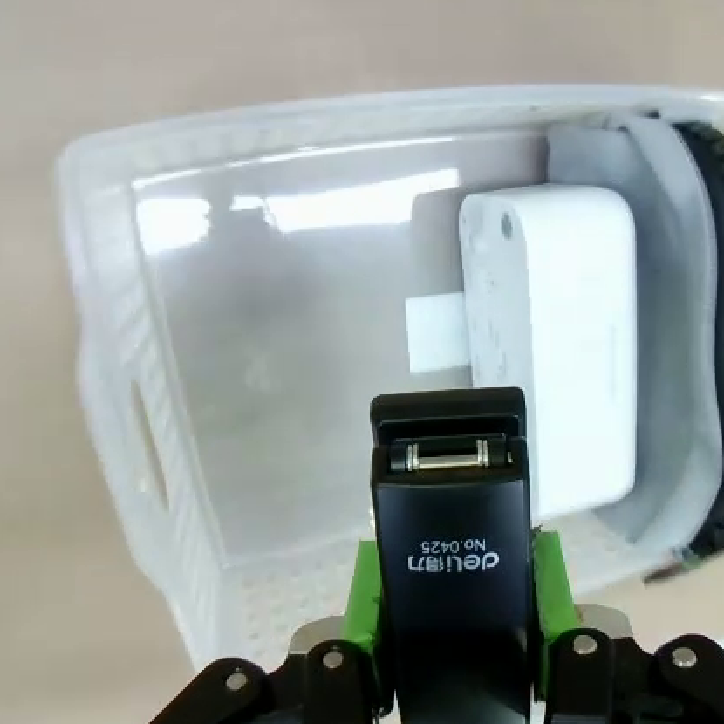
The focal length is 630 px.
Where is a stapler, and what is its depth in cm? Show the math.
Pixel: (450, 538)
Opposite edges: (382, 596), (532, 586)
Apparent size = sqrt((532 - 382)^2 + (596 - 586)^2) = 150 px
Actual size ≈ 2.9 cm
Distance = focal length * actual size / apparent size = 630 * 2.9 / 150 = 12.2 cm
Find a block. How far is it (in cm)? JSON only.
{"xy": [552, 346], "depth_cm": 22.7}
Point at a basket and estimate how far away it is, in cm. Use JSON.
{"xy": [114, 416], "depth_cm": 18.9}
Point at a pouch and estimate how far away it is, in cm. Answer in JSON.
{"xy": [674, 173], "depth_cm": 20.8}
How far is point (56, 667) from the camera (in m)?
0.286
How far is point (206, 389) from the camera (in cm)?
26.6
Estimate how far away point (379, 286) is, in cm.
27.6
